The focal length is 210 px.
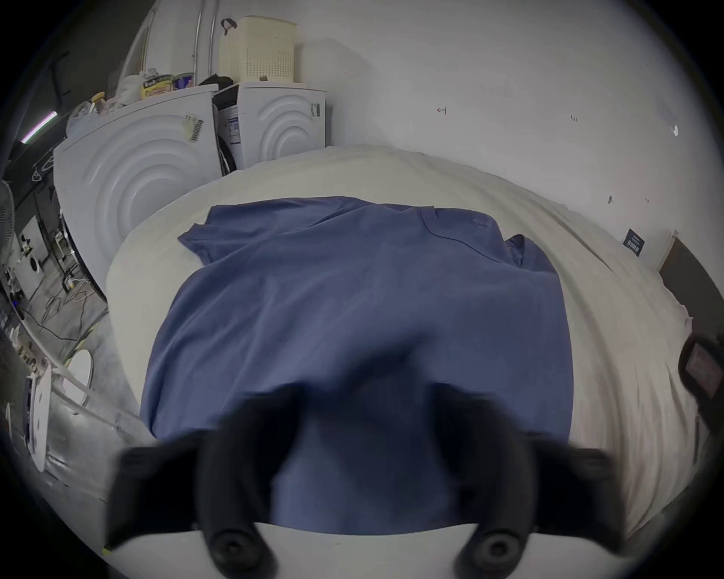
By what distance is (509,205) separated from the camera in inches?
15.96

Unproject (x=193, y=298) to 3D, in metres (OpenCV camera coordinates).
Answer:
(-0.171, 0.009, 0.174)

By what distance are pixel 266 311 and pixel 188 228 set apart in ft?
0.83

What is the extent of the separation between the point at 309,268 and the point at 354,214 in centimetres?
9.7

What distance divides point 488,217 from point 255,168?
633 mm

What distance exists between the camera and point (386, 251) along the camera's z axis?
0.24 metres

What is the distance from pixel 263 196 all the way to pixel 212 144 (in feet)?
1.55

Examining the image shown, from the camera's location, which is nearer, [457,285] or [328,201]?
[457,285]

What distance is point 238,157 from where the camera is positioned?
0.64 meters

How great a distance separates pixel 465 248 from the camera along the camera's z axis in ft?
0.73

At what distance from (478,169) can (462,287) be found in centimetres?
100.5

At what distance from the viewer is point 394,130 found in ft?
3.03

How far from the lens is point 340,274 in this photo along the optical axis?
0.21 meters

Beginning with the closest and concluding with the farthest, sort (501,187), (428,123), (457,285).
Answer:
(457,285)
(501,187)
(428,123)

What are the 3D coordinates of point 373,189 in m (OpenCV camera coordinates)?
(0.020, -0.193, 0.380)

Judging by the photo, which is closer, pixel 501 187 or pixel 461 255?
pixel 461 255

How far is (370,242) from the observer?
0.26m

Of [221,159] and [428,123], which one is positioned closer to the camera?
[221,159]

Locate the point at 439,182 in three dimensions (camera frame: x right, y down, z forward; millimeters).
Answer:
(185, -258, 454)

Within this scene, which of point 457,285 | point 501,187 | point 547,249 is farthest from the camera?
point 501,187

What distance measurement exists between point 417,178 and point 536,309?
0.42m

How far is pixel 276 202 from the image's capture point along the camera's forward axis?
298 millimetres

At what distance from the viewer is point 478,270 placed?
0.674 feet
